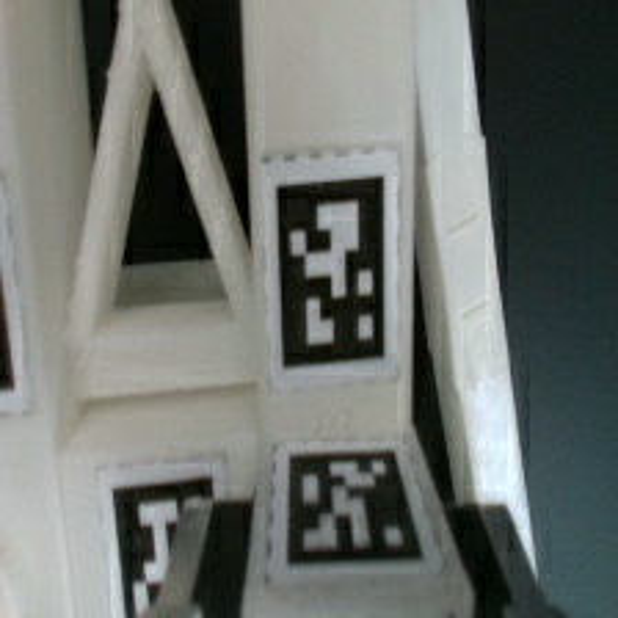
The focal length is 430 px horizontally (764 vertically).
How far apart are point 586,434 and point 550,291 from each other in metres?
0.045

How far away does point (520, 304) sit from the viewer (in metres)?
0.188

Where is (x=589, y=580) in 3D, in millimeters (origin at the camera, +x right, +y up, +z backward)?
(133, -75, -210)

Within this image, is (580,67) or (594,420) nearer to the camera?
(580,67)

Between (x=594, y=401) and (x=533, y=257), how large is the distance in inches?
2.01

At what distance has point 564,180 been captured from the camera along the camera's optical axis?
18.3 centimetres

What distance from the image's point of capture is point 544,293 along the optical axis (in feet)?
0.619

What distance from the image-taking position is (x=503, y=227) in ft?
0.597

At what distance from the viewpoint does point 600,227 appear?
18.7 cm

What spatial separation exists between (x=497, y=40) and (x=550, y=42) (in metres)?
0.022

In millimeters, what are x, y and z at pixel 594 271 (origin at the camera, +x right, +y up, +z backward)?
(122, 8, -190)

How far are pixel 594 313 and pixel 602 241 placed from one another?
0.059ft

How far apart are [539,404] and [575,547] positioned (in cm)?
4.8

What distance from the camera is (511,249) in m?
0.184

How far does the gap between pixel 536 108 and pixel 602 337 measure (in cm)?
6.8

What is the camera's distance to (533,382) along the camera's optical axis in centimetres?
19.3

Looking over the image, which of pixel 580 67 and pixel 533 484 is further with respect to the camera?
pixel 533 484

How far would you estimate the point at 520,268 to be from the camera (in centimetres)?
18.6

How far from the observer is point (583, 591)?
211 millimetres

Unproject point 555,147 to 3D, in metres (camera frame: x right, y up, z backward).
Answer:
(0.100, 0.036, -0.181)
